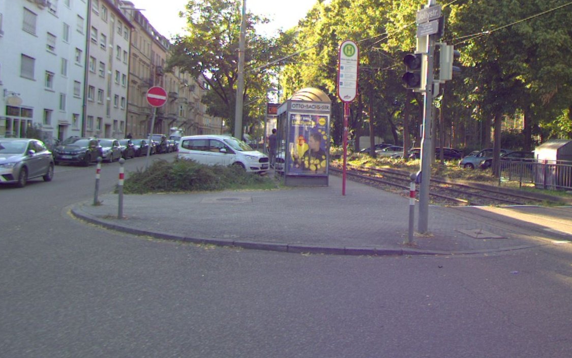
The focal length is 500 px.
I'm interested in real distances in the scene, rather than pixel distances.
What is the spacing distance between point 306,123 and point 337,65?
9.35ft

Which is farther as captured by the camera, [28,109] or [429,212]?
[28,109]

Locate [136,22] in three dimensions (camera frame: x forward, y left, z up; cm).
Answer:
(6723, 1969, 1998)

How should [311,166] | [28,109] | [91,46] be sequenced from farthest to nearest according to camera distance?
[91,46] > [28,109] > [311,166]

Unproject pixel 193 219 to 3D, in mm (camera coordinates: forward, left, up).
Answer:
(8712, 1530, -637)

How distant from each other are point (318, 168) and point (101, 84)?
4470 centimetres

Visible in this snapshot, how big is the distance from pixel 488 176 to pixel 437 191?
26.1 feet

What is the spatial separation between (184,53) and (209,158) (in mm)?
16828

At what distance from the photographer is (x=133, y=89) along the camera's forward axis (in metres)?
68.4

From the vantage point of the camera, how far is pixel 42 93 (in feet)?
127

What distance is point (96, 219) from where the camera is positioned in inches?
335

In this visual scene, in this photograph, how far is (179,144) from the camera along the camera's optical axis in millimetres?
22137

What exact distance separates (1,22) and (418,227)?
32.1 meters

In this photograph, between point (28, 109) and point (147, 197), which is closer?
point (147, 197)

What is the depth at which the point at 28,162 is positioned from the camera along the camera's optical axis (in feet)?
54.3

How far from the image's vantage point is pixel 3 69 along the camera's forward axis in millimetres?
32382

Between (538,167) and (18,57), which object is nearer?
(538,167)

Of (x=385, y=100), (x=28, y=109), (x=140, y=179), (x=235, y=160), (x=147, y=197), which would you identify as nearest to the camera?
(x=147, y=197)

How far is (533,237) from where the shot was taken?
25.1ft

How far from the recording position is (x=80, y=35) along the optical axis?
46119 millimetres

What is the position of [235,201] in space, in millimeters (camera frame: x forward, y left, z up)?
(11257, 1078, -465)

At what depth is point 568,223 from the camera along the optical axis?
914cm

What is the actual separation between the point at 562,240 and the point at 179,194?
855cm
